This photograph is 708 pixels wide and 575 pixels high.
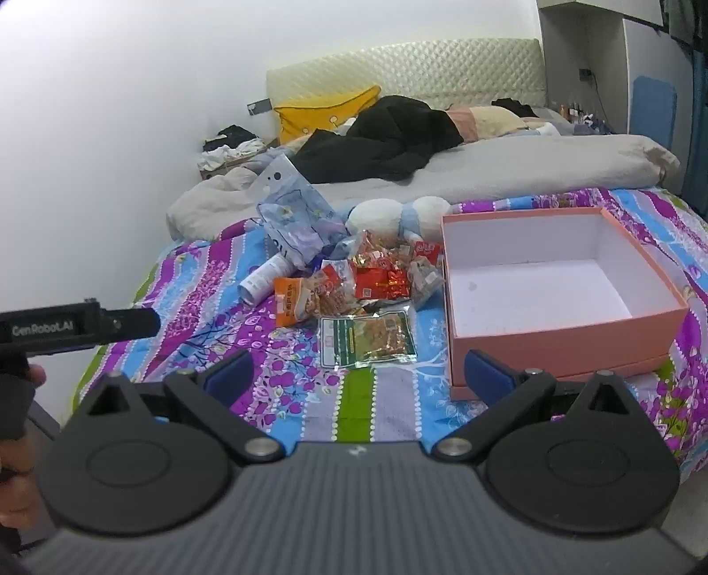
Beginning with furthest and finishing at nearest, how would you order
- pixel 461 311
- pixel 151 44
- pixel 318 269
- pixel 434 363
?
pixel 151 44
pixel 318 269
pixel 461 311
pixel 434 363

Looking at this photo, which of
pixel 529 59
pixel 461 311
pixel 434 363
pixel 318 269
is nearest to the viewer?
pixel 434 363

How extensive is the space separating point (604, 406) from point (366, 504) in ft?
0.240

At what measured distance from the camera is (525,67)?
5.319ft

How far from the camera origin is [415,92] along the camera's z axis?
5.980 feet

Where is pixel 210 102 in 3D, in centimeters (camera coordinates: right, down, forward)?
(-108.4, -124.6, 197.9)

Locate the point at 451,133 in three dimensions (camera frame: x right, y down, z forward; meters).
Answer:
(0.316, -0.484, 1.031)

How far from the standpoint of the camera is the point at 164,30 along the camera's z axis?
1.309m

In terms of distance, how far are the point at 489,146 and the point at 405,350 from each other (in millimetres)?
868

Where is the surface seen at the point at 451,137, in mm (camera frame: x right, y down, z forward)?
(318, -474, 1043)

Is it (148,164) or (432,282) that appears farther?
(148,164)

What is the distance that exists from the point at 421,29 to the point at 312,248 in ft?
6.073

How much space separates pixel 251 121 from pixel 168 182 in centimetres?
85.9

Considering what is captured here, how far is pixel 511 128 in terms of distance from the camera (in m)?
1.176

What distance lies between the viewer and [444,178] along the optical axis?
0.896 meters

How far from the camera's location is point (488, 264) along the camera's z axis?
0.620 m

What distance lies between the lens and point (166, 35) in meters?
1.341

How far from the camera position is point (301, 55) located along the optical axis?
180.6 centimetres

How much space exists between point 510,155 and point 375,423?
899 millimetres

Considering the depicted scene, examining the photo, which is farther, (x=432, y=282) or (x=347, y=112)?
(x=347, y=112)

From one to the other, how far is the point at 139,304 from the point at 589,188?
4.262 feet

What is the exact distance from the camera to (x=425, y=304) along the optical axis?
22.49 inches

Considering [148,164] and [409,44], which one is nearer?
[148,164]
